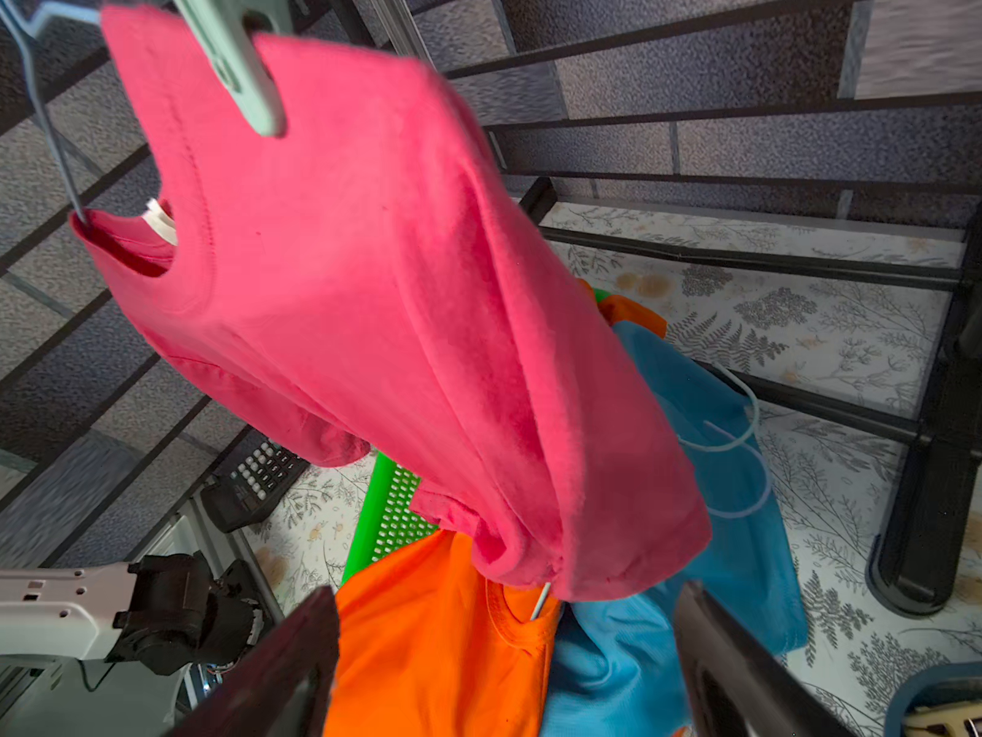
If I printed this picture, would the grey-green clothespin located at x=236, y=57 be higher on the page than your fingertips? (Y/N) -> Y.
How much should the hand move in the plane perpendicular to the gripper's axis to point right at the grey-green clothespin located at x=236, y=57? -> 6.6 cm to the left and 10.7 cm up.
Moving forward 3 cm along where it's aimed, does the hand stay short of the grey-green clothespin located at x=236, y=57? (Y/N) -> Y.
